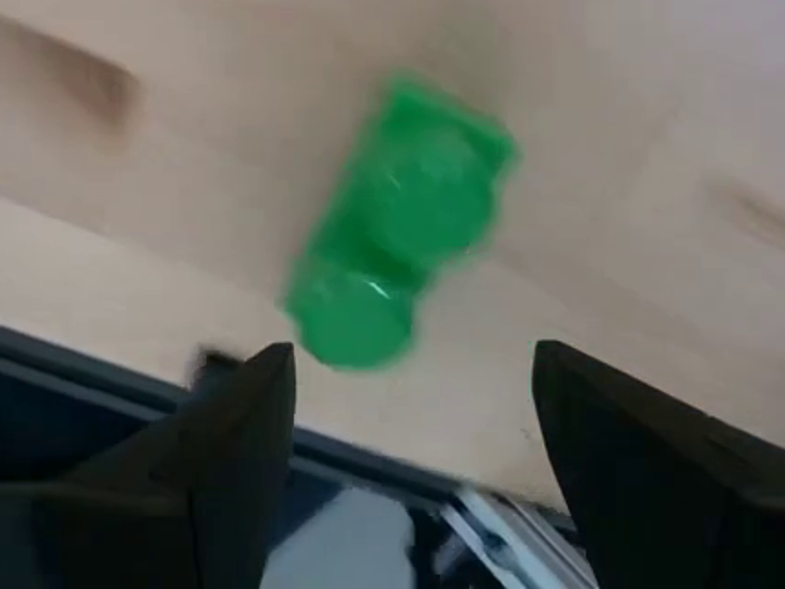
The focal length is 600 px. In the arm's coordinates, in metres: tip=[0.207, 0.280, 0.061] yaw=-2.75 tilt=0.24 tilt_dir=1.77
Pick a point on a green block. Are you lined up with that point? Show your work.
Green block: pixel (415, 205)
Where the gripper would land: (410, 283)
Offset right in the image ≈ -0.001 m
Offset up in the image ≈ 0.020 m
Image right, in the arm's axes = (cos(yaw), sin(yaw)) = (cos(-2.75), sin(-2.75)) = (-0.924, -0.382)
Image up, in the arm's axes = (-sin(yaw), cos(yaw)) = (0.382, -0.924)
Move = offset right × image right + offset up × image up = -0.001 × (-0.924, -0.382) + 0.020 × (0.382, -0.924) = (0.009, -0.018) m
Target = tip + move = (0.207, 0.280) + (0.009, -0.018) = (0.216, 0.262) m
Distance to move = √(0.009² + (-0.018)²) = 0.02012 m
Lined up (within 0.02 m)? 0.02012 ≥ 0.02, so no
